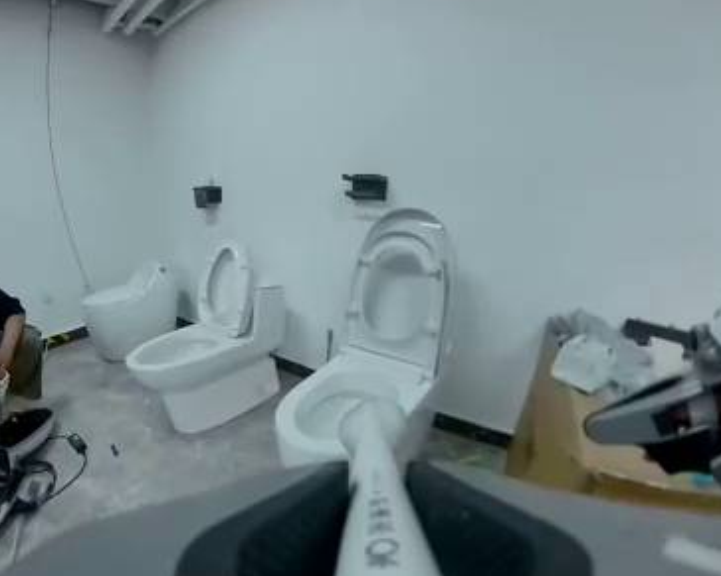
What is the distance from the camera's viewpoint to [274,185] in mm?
1569

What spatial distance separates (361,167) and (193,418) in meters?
1.36

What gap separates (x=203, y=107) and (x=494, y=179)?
6.353ft

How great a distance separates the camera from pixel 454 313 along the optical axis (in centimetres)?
119.3

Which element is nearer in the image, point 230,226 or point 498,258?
point 498,258

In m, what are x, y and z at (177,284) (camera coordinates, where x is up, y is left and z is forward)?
(0.053, 1.498, 2.240)

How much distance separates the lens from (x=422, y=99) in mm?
1103

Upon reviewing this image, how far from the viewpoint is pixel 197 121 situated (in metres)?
1.84

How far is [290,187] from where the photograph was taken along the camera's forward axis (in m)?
1.51

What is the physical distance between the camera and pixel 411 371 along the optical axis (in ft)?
3.20

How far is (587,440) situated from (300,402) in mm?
715

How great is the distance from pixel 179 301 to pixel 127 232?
798 mm

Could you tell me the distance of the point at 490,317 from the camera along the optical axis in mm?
1121

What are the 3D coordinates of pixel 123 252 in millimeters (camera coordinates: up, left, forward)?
(345, 2053, 2224)

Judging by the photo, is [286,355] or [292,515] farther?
[286,355]

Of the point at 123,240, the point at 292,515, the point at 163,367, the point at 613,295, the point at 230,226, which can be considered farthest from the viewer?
the point at 123,240

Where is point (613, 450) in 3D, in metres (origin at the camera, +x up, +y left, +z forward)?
(-0.236, -0.379, 0.324)

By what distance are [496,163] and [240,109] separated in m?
1.48

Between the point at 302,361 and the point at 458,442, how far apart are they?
95.9 centimetres

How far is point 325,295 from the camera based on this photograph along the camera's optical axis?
1.51 m

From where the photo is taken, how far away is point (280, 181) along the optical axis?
5.061ft

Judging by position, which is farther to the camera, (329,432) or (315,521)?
(329,432)

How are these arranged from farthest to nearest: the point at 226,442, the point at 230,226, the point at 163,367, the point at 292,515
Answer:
the point at 230,226, the point at 226,442, the point at 163,367, the point at 292,515
